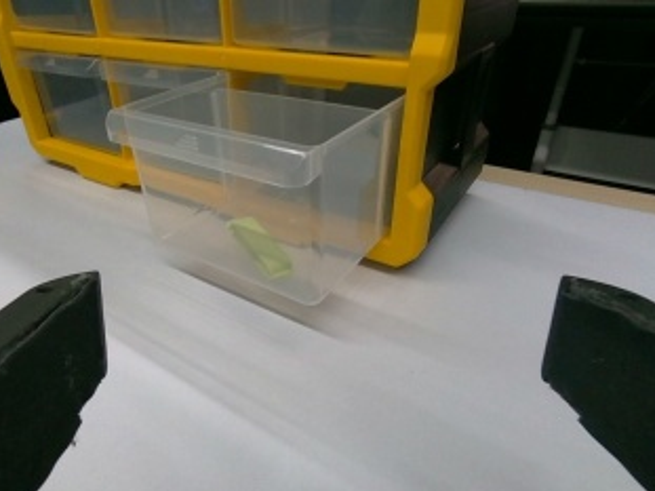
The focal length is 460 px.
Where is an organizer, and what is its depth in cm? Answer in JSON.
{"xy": [365, 57], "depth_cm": 23.4}
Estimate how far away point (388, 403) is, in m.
0.197
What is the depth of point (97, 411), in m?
0.198
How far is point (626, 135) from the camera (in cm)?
140.7
